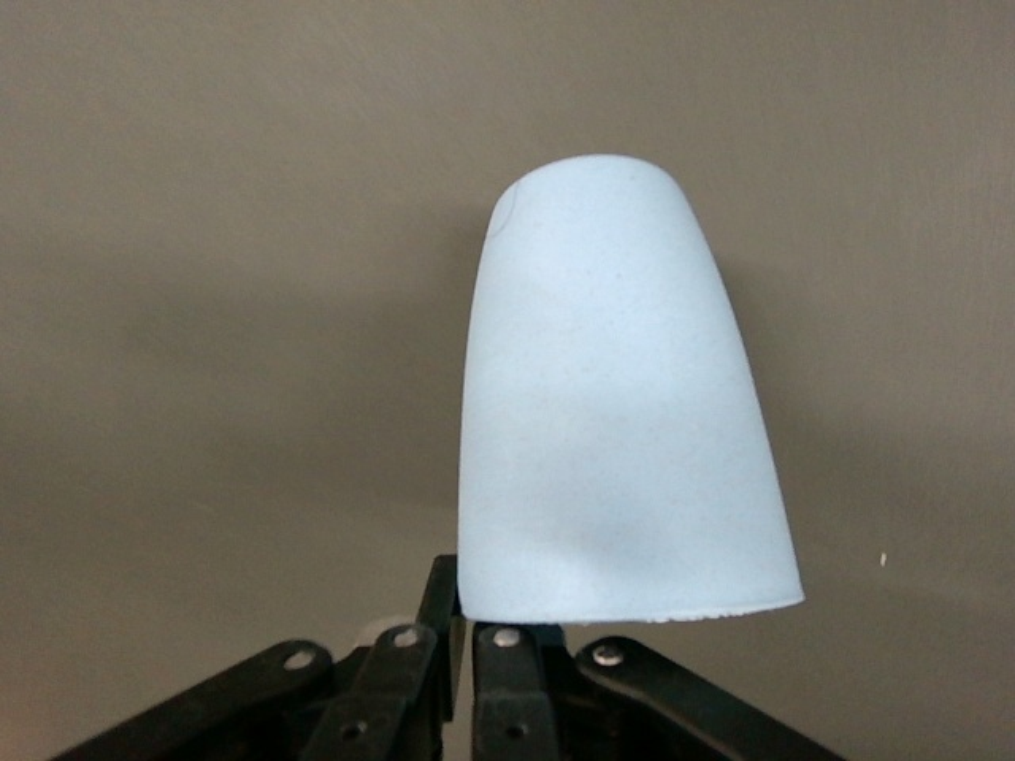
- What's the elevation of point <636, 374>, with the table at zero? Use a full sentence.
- Measured up from the table, point <636, 374> is at 11.8 cm.
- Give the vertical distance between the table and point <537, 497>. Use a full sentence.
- Relative to the table, the height of point <537, 497> is 12.9 cm.
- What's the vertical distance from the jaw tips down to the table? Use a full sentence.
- The tool tip's height over the table is 8.8 cm.
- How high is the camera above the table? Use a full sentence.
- The camera is 23.1 cm above the table.
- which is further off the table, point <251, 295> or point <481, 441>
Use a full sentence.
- The one that's higher is point <481, 441>.
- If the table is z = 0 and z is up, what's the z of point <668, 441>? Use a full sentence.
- Point <668, 441> is 12.4 cm above the table.
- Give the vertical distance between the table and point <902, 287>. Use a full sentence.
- Point <902, 287> is 0.0 cm above the table.
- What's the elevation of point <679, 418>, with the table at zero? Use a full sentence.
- Measured up from the table, point <679, 418> is at 12.1 cm.
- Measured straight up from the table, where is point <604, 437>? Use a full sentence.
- Relative to the table, the height of point <604, 437> is 12.5 cm.
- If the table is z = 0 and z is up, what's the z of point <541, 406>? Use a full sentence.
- Point <541, 406> is 12.0 cm above the table.
